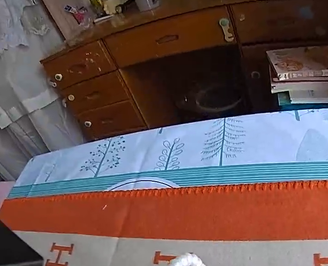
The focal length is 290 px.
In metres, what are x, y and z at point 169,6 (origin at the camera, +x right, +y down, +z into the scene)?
(0.021, -0.516, 1.057)

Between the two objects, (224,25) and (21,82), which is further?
(21,82)

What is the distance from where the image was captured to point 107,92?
1251 millimetres

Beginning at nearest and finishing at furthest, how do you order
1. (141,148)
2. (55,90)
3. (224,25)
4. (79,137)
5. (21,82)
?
1. (141,148)
2. (224,25)
3. (21,82)
4. (55,90)
5. (79,137)

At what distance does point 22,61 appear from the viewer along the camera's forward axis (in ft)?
4.079

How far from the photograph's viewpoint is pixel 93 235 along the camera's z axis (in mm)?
354

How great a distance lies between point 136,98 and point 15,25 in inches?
28.40

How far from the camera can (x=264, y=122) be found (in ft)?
1.362

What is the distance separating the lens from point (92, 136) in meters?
1.452

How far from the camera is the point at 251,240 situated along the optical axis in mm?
270

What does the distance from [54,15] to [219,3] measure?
2.860 feet

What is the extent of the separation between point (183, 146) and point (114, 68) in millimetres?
822

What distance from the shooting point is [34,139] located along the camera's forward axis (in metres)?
1.410

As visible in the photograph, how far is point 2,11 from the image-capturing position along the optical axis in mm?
1150

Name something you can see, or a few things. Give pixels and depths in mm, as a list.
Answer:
- wooden desk (190,47): 1028 mm

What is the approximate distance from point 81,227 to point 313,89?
0.668 meters

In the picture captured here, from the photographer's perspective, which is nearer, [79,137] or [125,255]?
[125,255]

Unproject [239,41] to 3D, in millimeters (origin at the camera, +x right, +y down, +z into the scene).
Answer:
(261, -340, 957)
